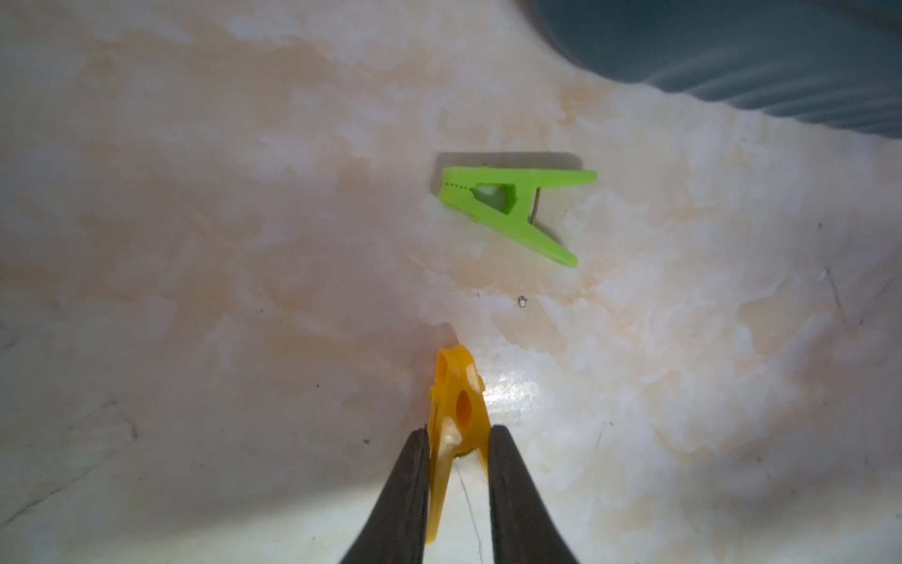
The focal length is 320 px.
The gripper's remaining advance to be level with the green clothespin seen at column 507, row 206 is 31 millimeters.
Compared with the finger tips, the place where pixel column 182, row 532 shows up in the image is lower.
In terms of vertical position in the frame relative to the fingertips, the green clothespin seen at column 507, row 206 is further up.
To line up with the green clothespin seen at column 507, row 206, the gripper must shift right.
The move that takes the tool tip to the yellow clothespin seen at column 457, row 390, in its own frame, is 1 millimeter right, 19 millimeters up and 4 millimeters forward.
